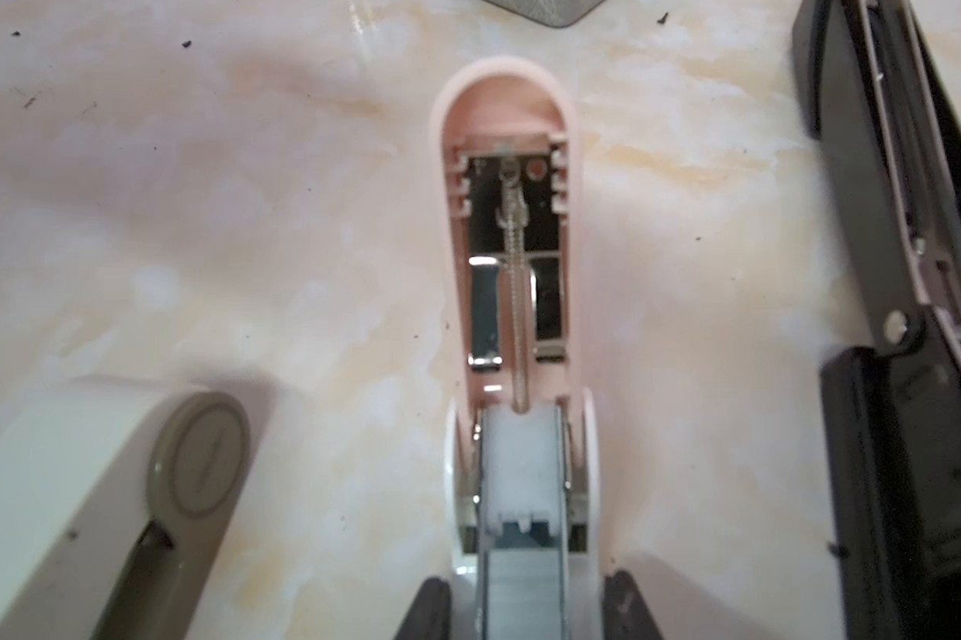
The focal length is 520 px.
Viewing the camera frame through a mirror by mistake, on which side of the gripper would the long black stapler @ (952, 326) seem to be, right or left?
left
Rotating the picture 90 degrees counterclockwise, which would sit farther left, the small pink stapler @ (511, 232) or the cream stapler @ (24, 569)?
the small pink stapler
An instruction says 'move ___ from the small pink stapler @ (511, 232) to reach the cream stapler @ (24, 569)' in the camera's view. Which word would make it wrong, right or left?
right
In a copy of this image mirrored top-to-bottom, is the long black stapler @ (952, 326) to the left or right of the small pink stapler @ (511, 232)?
right
